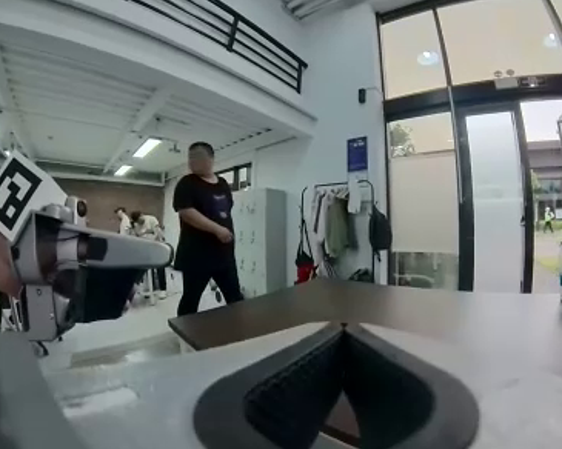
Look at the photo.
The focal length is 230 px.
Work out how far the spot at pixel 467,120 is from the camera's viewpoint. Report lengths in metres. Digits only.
2.01
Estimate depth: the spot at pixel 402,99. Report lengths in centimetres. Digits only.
250
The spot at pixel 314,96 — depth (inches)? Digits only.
126
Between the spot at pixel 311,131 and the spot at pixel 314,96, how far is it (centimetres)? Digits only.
58
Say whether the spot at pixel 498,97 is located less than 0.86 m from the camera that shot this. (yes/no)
No.
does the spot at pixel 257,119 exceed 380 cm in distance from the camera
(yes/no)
No.
